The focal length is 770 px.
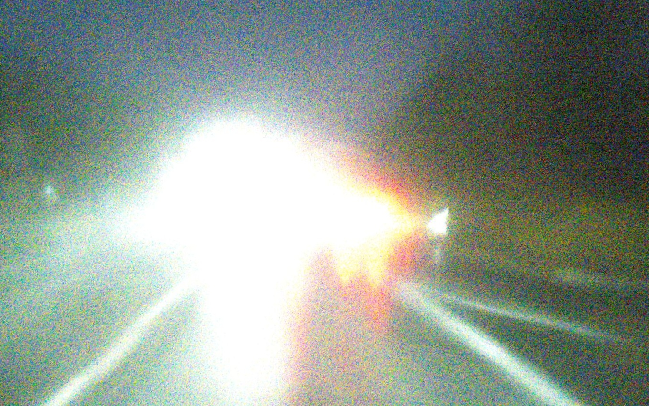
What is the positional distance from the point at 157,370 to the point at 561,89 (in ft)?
104

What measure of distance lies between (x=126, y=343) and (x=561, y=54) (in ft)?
103

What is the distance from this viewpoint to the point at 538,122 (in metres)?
34.8

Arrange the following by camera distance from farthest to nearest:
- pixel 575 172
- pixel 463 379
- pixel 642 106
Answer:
pixel 575 172, pixel 642 106, pixel 463 379

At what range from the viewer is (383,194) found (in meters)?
35.1

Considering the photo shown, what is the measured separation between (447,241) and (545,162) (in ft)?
20.2

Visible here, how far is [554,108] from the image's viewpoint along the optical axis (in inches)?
1362

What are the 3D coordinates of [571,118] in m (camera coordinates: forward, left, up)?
(35.53, -11.39, 3.68)

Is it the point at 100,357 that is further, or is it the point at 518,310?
the point at 518,310

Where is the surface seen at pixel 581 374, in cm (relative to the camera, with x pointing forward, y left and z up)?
(620, -206, -131)

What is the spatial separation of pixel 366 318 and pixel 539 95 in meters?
27.9

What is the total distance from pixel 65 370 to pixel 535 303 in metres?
6.84

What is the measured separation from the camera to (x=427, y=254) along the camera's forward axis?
32.7 meters

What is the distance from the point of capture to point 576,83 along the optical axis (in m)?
35.3

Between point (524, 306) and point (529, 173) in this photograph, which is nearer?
point (524, 306)

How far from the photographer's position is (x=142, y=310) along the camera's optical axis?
932 cm

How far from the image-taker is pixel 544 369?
6.61 meters

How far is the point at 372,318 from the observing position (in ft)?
30.1

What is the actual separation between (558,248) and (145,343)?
65.8 ft

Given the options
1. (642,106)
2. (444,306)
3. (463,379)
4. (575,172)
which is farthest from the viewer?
(575,172)

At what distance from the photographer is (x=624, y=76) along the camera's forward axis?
23448mm

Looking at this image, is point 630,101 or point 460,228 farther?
point 460,228

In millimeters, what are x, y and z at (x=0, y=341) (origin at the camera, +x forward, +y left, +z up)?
(7266, 3077, -1256)
